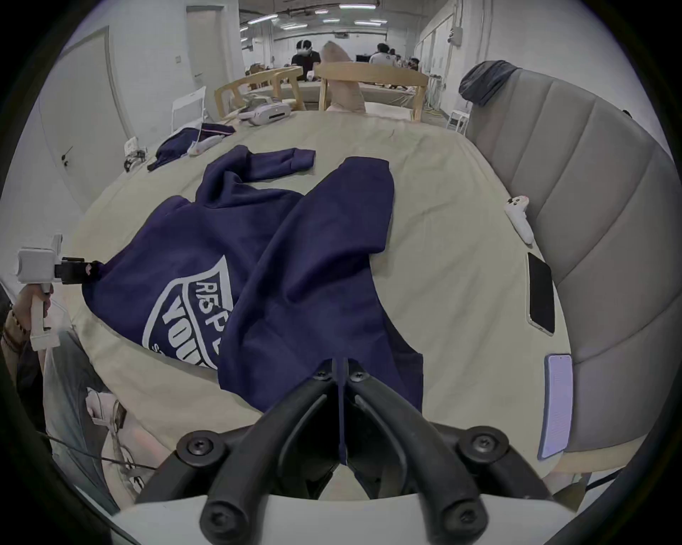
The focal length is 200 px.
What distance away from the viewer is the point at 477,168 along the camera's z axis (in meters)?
0.45

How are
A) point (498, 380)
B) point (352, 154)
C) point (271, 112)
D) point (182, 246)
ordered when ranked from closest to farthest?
point (498, 380)
point (182, 246)
point (352, 154)
point (271, 112)

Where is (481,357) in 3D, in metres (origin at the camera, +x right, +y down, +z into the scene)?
(0.165, 0.100, 0.187)

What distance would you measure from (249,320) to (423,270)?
0.22 m

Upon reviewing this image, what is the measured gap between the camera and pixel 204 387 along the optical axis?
0.17 meters

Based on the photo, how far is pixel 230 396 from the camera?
171 mm

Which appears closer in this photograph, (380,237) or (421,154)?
(380,237)

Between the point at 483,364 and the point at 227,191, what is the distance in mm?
466

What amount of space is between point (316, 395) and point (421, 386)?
0.15 metres

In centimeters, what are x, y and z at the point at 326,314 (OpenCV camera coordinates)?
(-1.6, 4.5, 21.7)

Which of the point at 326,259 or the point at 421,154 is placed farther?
the point at 421,154

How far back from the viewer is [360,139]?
0.49m

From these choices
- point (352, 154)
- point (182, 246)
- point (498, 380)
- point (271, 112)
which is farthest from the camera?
point (271, 112)

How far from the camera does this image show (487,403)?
156 millimetres

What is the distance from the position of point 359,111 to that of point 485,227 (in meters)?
0.85

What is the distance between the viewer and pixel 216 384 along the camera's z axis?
0.581ft

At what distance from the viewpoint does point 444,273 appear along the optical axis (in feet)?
0.82

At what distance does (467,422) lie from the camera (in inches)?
5.83

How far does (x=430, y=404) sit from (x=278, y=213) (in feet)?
1.05

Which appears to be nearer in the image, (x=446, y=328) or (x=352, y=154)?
(x=446, y=328)

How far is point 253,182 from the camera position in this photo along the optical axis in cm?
36.9

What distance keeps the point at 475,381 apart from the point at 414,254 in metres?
0.18

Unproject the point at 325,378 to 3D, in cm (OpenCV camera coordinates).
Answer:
(-0.7, 4.8, 8.4)
